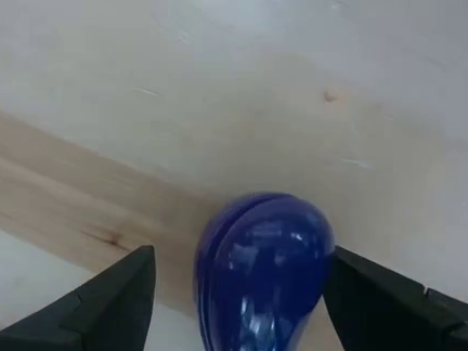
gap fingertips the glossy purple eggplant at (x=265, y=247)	2 centimetres
